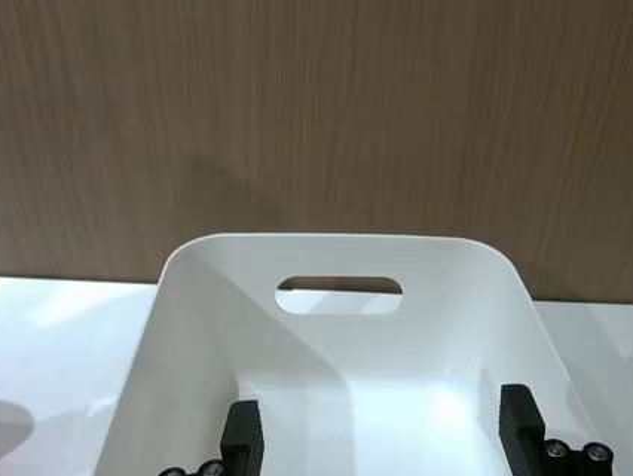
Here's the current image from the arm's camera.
> distance camera point (x=207, y=420)
Use a full sentence.
Point (x=207, y=420) sits 36.5cm from the camera.
> farther from camera: point (x=485, y=333) than point (x=497, y=165)? (yes/no)
no
> Estimate the distance from the camera to point (x=630, y=81). Use a full sentence.
Point (x=630, y=81) appears at a camera distance of 37.9cm.
> How far into the scene is point (x=208, y=109), counting from the camera? Use a full sentence.
From the lens, point (x=208, y=109) is about 41.2cm away.
> Could you estimate how far point (x=549, y=18) is from the camera? Use a full sentence.
Point (x=549, y=18) is at a depth of 36.1cm.
> What's the depth of point (x=42, y=350) in this frame? Use a full sentence.
From the look of it, point (x=42, y=350) is 43.6cm from the camera.
> How far is point (x=549, y=18) from point (x=485, y=333)? Use a full sentence.
The distance separating point (x=549, y=18) and point (x=485, y=333) is roughly 20.6cm.
